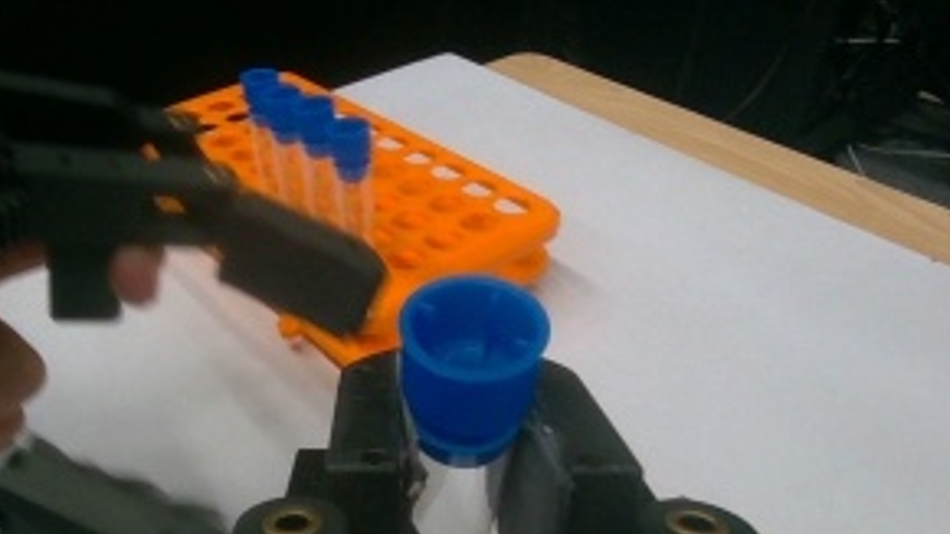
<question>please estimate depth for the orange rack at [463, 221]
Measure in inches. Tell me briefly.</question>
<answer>The camera is separated from the orange rack at [463, 221] by 13.1 inches.</answer>
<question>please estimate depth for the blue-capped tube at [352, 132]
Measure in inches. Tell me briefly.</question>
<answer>The camera is separated from the blue-capped tube at [352, 132] by 10.0 inches.</answer>
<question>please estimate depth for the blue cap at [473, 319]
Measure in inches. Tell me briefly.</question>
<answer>The camera is separated from the blue cap at [473, 319] by 2.8 inches.</answer>
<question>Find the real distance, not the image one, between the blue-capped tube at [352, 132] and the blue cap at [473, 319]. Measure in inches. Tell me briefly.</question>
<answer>Going straight from the blue-capped tube at [352, 132] to the blue cap at [473, 319] covers 7.9 inches.</answer>
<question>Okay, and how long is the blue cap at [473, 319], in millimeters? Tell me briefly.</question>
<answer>The true length of the blue cap at [473, 319], not its pixel size, is 20 millimeters.</answer>
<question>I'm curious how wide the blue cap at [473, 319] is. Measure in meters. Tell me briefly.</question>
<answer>The span of the blue cap at [473, 319] from edge to edge is 0.013 meters.</answer>
